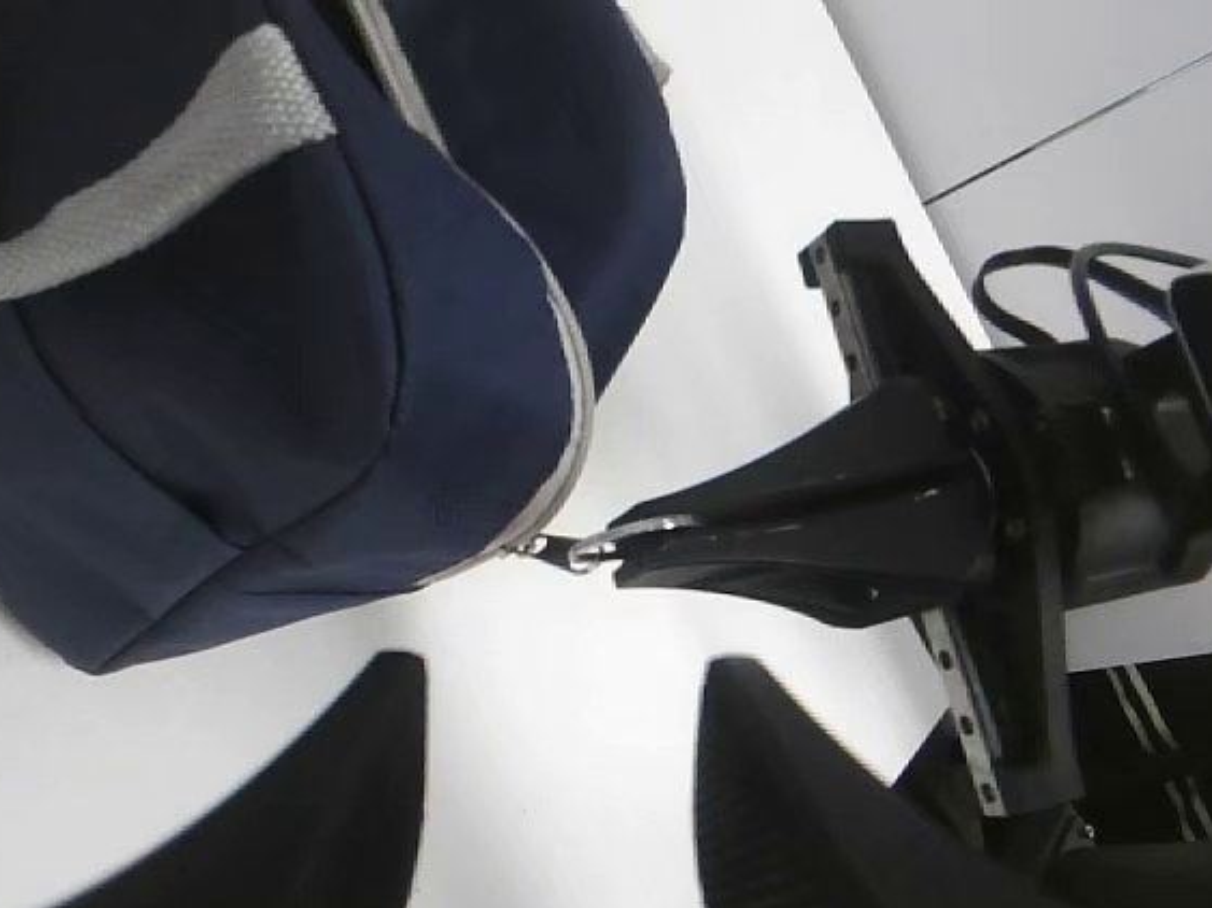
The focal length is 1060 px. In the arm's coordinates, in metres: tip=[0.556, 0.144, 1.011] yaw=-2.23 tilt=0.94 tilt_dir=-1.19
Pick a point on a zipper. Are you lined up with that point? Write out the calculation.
Zipper: pixel (584, 386)
Where the gripper would land, going straight down: (72, 859)
Gap right in the picture: about 0.049 m
Gap up in the picture: about 0.091 m
Picture right, in the arm's axes = (cos(yaw), sin(yaw)) = (cos(-2.23), sin(-2.23)) = (-0.612, -0.790)
Picture up, in the arm's axes = (-sin(yaw), cos(yaw)) = (0.790, -0.612)
Move = gap right * picture right + gap up * picture up = 0.049 * (-0.612, -0.790) + 0.091 * (0.790, -0.612) = (0.042, -0.094) m
New position = tip + move = (0.556, 0.144) + (0.042, -0.094) = (0.598, 0.050) m
Distance to move = sqrt(0.042^2 + (-0.094)^2) = 0.103 m
Lined up (within 0.02 m)? 0.103 >= 0.02, so no
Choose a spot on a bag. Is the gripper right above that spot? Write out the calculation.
Bag: pixel (278, 295)
Where the gripper would land, going straight down: (72, 859)
Gap right in the picture: about -0.020 m, after correcting for the viewing angle (in raw pixels, the point is right of the landing spot)
Gap up in the picture: about 0.087 m
Picture right, in the arm's axes = (cos(yaw), sin(yaw)) = (cos(-2.23), sin(-2.23)) = (-0.612, -0.790)
Picture up, in the arm's axes = (-sin(yaw), cos(yaw)) = (0.790, -0.612)
Move = gap right * picture right + gap up * picture up = -0.020 * (-0.612, -0.790) + 0.087 * (0.790, -0.612) = (0.081, -0.037) m
New position = tip + move = (0.556, 0.144) + (0.081, -0.037) = (0.637, 0.107) m
Distance to move = sqrt(0.081^2 + (-0.037)^2) = 0.089 m
Lined up (within 0.02 m)? 0.089 >= 0.02, so no
